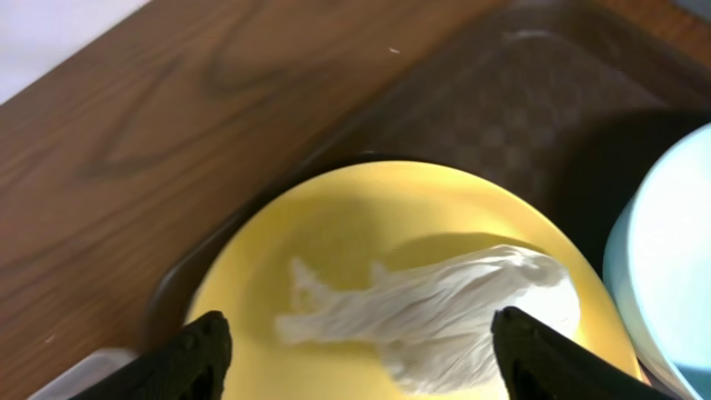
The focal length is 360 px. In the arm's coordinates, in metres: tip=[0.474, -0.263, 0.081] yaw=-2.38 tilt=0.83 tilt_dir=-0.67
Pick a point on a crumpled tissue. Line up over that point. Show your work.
Crumpled tissue: at (446, 311)
Where the gripper would land: (376, 331)
Offset right in the image ≈ 0.028 m
Offset up in the image ≈ 0.008 m
Image right, in the arm's axes = (cos(yaw), sin(yaw)) = (cos(-2.38), sin(-2.38)) = (-0.724, -0.690)
Image up, in the arm's axes = (-sin(yaw), cos(yaw)) = (0.690, -0.724)
Move = offset right · image right + offset up · image up = 0.028 · (-0.724, -0.690) + 0.008 · (0.690, -0.724) = (-0.015, -0.025) m
Target = tip + move = (0.474, -0.263) + (-0.015, -0.025) = (0.459, -0.288) m
Distance to move = √((-0.015)² + (-0.025)²) = 0.029 m
Lined up already (within 0.02 m)? 0.029 ≥ 0.02, so no
